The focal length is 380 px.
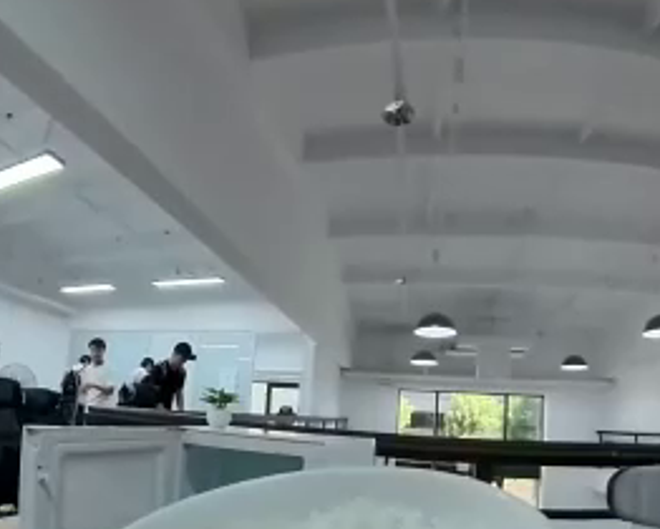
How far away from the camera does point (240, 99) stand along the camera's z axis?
2740 mm

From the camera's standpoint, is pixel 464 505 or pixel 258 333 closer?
pixel 464 505

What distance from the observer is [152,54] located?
1.760 m

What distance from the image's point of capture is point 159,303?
5.677 m

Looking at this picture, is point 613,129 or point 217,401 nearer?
point 217,401

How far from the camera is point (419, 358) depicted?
622.8 centimetres

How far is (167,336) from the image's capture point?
5.467 metres

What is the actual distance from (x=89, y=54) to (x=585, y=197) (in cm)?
471.0

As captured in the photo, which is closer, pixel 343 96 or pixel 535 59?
pixel 535 59

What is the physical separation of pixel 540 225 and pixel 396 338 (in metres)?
3.016

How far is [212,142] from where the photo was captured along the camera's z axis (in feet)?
7.739

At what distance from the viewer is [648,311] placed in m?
5.257

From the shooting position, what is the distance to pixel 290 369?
5495 mm

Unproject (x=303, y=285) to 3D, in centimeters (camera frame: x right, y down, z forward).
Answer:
(-28.5, 22.6, 412.4)

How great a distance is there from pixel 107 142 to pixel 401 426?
5.844 m

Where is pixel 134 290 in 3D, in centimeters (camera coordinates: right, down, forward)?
(-311.4, 32.2, 565.2)

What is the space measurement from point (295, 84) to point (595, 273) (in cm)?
482.2

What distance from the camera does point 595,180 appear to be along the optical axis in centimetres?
381.3

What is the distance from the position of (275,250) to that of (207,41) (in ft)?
5.700

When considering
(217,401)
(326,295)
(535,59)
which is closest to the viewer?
(217,401)

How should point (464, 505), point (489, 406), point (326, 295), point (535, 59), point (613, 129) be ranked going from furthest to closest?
point (489, 406) → point (326, 295) → point (613, 129) → point (535, 59) → point (464, 505)

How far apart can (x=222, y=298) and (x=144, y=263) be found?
1.287 meters

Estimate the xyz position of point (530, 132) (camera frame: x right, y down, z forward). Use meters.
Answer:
(1.925, -1.347, 3.564)
